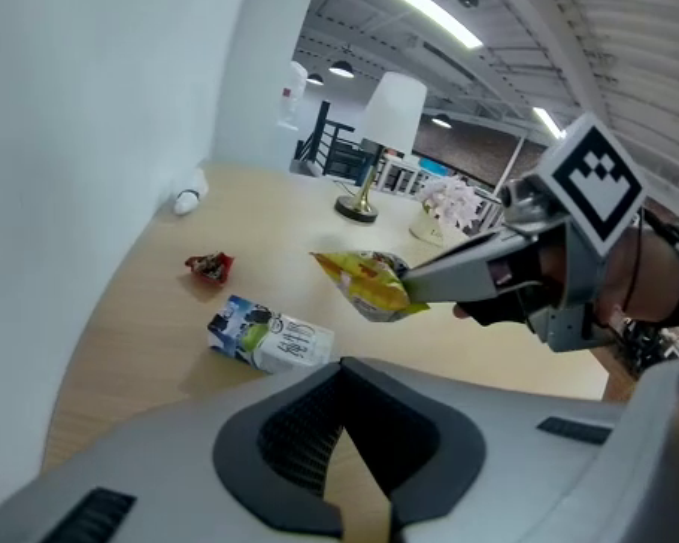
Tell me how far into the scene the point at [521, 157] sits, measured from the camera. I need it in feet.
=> 12.9 feet
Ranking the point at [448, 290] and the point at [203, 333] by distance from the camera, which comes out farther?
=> the point at [203, 333]
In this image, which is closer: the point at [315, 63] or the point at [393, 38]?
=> the point at [393, 38]
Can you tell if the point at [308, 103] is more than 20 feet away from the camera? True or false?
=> false
